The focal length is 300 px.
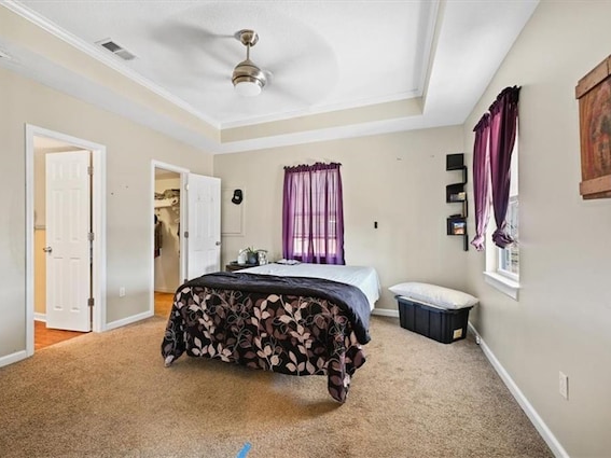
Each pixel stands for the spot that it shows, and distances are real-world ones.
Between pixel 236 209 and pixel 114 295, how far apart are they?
226 cm

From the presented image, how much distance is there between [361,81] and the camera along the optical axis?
339 centimetres

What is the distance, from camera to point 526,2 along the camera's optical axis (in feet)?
6.24

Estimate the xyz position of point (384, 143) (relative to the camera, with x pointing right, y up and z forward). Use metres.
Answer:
(1.09, 1.19, 4.31)

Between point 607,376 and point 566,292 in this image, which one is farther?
point 566,292

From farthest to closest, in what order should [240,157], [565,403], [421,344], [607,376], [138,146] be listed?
[240,157] > [138,146] > [421,344] > [565,403] > [607,376]

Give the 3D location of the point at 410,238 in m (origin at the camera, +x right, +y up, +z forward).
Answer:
(1.40, -0.13, 4.19)

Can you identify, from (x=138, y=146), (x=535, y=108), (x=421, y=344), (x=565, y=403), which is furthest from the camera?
(x=138, y=146)

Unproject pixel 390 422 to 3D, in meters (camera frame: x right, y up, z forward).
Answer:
(0.51, -1.17, 1.86)

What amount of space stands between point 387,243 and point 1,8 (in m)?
4.35

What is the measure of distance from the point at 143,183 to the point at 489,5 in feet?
12.7

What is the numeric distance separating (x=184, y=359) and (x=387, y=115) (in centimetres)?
348

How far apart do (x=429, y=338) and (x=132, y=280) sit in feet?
11.7

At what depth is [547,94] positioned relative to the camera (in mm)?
1744

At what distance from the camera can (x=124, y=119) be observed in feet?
11.8

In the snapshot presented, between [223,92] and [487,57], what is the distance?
2.67 m

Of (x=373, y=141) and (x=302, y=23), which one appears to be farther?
(x=373, y=141)

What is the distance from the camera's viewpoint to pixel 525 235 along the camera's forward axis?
2.03m

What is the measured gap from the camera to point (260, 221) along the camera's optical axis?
16.4ft

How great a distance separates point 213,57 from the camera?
286 centimetres

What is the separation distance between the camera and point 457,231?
3887mm

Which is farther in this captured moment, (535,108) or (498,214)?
(498,214)

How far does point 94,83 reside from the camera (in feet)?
9.10
